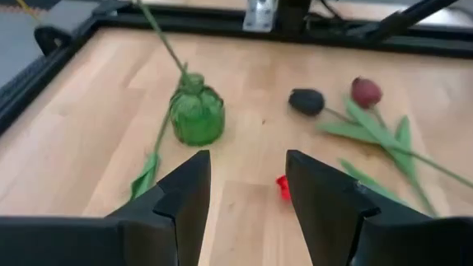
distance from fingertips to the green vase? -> About 8.0 inches
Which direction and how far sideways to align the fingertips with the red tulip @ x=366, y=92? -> Right 7.0 inches
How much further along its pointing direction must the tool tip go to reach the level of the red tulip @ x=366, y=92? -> About 9.9 inches
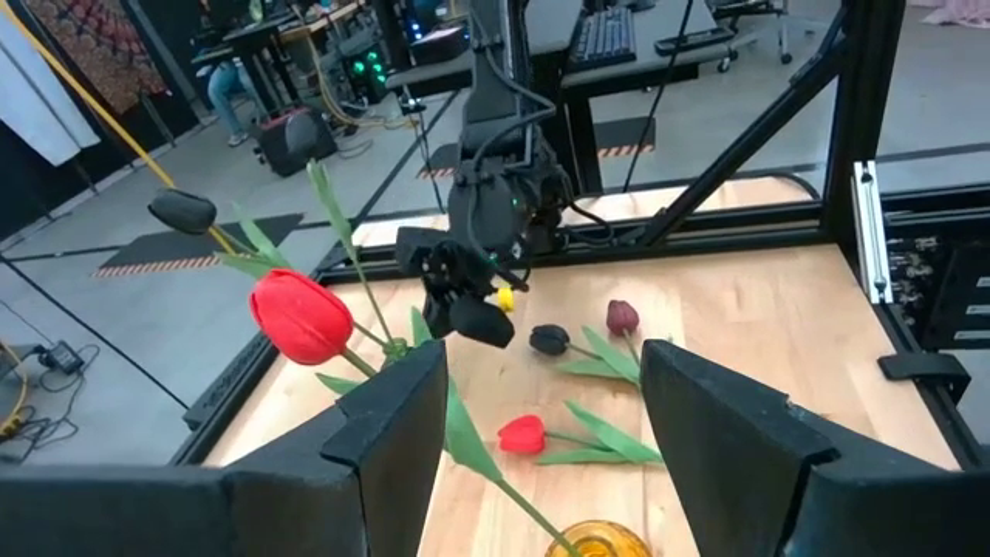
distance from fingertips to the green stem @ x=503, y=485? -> About 7.1 inches
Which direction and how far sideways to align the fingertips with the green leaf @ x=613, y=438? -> Right 3.6 inches
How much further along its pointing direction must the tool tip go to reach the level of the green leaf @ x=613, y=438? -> About 11.0 inches
